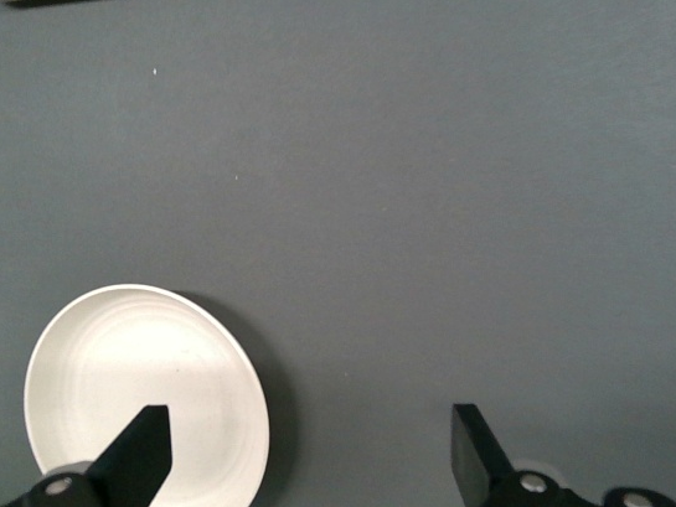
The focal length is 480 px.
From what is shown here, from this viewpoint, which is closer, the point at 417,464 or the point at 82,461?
the point at 417,464

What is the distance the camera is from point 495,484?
4.41 inches

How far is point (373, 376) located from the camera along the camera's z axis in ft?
1.09

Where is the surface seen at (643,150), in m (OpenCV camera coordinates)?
(0.185, -0.062, 0.289)

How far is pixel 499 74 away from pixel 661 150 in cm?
10.7

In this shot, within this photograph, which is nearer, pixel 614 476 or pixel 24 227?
pixel 614 476

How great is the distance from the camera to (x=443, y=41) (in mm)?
307

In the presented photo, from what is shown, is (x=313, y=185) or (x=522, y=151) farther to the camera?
(x=313, y=185)

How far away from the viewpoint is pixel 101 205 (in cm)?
36.5

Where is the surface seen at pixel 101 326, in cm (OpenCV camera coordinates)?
(-18.2, 5.6, 36.5)

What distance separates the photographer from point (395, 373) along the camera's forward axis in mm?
330

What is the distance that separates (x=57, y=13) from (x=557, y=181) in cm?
38.3

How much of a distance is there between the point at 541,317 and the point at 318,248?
153 mm

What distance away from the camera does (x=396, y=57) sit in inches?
12.35

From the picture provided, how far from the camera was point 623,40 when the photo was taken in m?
0.29

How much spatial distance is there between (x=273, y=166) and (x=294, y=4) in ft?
0.36

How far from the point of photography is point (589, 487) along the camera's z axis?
1.020 ft

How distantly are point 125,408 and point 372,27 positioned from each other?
334 millimetres

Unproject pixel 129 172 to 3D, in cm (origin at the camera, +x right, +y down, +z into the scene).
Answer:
(-15.7, -6.1, 35.8)

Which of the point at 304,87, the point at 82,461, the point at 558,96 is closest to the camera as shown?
the point at 558,96

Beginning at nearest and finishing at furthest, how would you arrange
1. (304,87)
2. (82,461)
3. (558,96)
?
(558,96) → (304,87) → (82,461)

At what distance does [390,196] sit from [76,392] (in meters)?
0.29

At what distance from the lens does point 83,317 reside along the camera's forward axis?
357 mm
